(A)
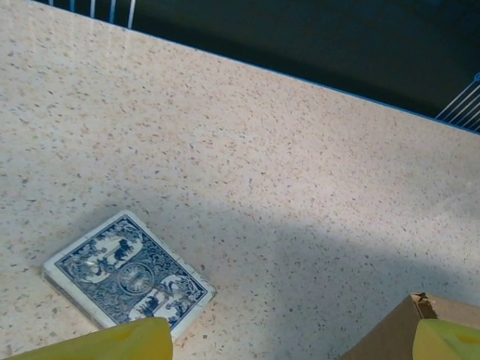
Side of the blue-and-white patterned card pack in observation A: left.
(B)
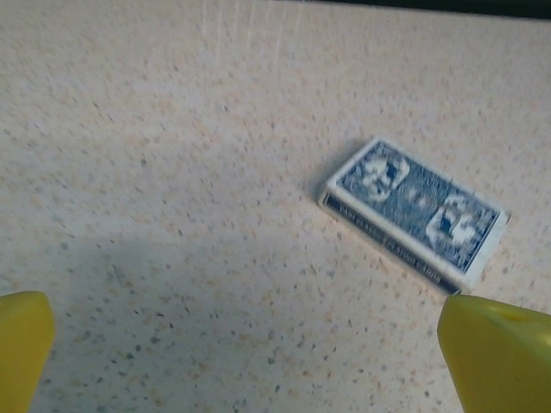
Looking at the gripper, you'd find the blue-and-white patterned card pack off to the right in this shot.
